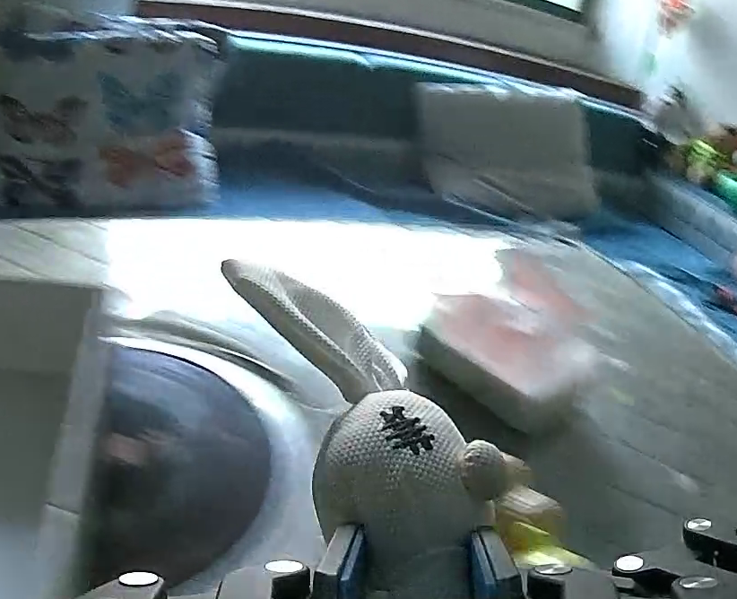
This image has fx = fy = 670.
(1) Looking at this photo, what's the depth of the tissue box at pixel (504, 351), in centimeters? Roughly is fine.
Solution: approx. 44 cm
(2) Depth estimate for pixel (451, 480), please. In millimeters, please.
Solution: approx. 149 mm
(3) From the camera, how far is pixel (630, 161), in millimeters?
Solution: approx. 2320 mm
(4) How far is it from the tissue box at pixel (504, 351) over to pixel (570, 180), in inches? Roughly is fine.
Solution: approx. 70 in
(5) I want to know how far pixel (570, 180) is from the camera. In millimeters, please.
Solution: approx. 2075 mm
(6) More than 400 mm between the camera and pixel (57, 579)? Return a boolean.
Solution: false
